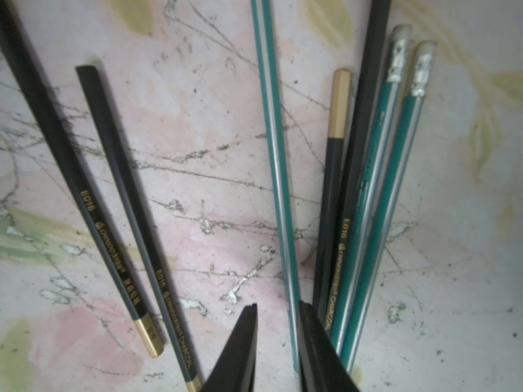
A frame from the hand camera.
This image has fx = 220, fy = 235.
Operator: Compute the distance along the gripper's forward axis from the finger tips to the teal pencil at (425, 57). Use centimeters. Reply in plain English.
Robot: Moving straight along its axis, the tool tip reaches the level of the teal pencil at (425, 57) after 3.9 centimeters.
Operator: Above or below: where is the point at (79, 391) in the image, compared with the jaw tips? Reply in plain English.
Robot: In the image, the point at (79, 391) is below the jaw tips.
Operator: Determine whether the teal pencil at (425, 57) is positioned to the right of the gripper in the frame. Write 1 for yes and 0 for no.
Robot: 1
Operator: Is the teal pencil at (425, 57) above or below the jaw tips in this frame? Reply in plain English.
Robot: The teal pencil at (425, 57) appears above the jaw tips in the frame.
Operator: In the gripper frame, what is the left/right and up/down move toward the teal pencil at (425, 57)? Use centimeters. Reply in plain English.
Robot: The sideways and vertical offset from the gripper's axis to the teal pencil at (425, 57) is 5.9 centimeters right and 9.3 centimeters up.
